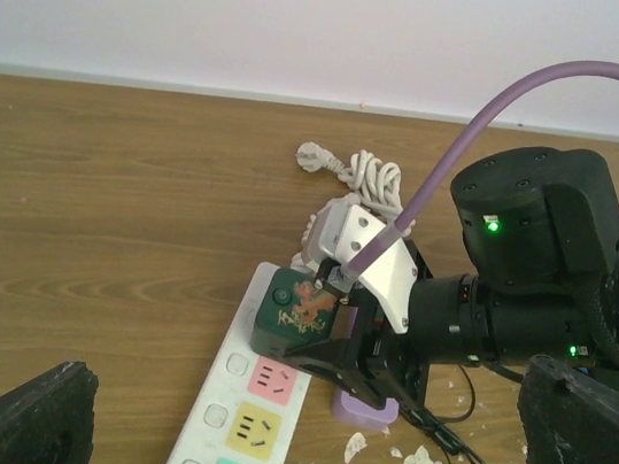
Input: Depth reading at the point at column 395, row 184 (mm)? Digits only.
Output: 514
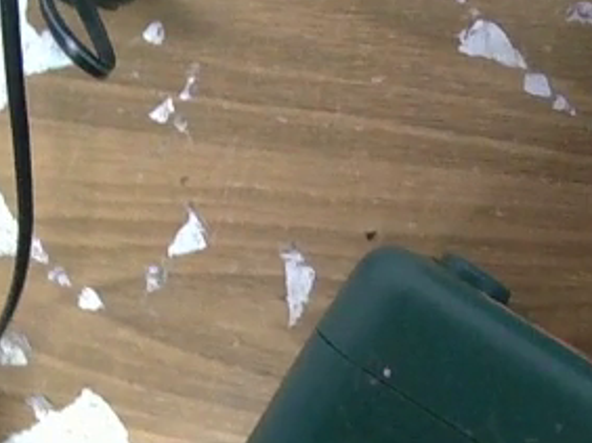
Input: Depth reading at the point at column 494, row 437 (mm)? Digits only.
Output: 93
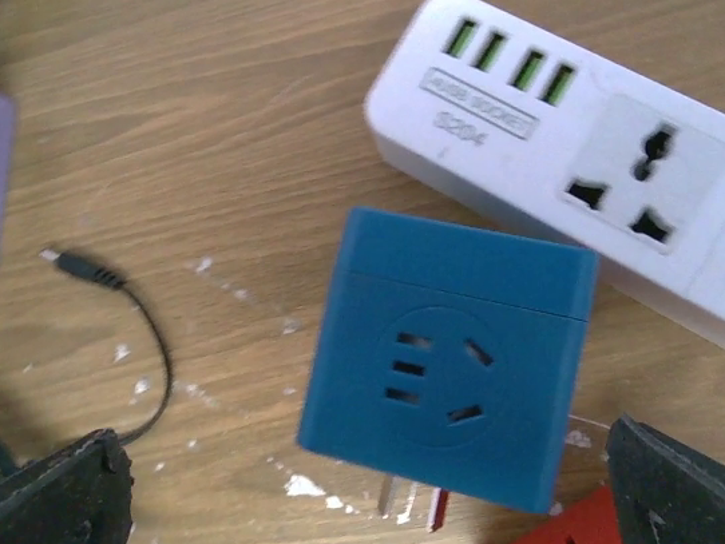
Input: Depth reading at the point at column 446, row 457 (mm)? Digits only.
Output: 112
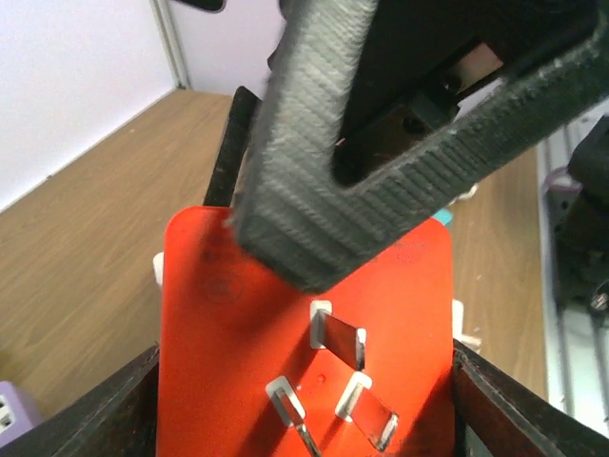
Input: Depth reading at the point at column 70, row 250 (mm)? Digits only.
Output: 470
